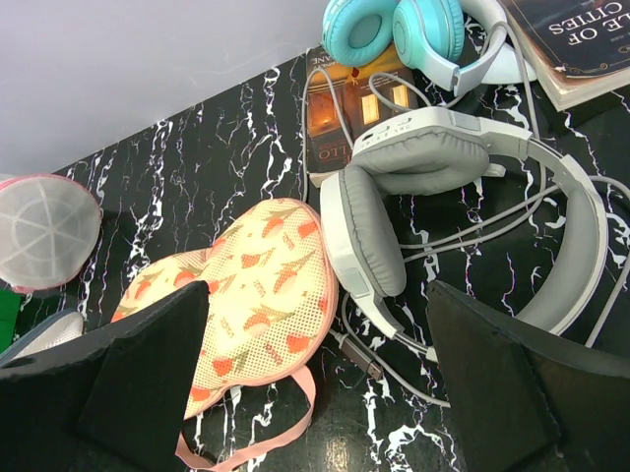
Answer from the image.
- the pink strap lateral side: left
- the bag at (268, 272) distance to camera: 0.372 meters
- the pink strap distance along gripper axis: 0.049 meters
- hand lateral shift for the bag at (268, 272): left 0.046 meters
